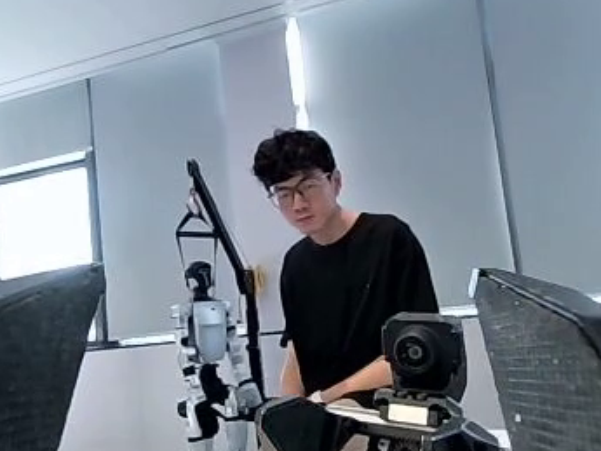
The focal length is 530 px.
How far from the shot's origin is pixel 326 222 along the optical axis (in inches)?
48.70

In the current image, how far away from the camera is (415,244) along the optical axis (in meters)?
1.243

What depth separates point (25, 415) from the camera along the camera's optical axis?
70 mm

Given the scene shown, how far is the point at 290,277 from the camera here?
130.8cm

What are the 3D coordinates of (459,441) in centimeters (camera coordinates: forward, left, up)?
(26.5, -8.0, -10.9)

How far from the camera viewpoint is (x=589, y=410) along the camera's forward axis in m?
0.064

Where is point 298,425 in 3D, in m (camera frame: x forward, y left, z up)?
(0.296, 0.001, -0.113)

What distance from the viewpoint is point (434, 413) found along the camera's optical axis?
283 millimetres

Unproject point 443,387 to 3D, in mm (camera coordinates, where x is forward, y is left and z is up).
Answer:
(306, -83, -95)

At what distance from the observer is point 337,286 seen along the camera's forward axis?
1.228m

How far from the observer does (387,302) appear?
1193 millimetres

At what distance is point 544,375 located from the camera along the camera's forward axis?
75mm
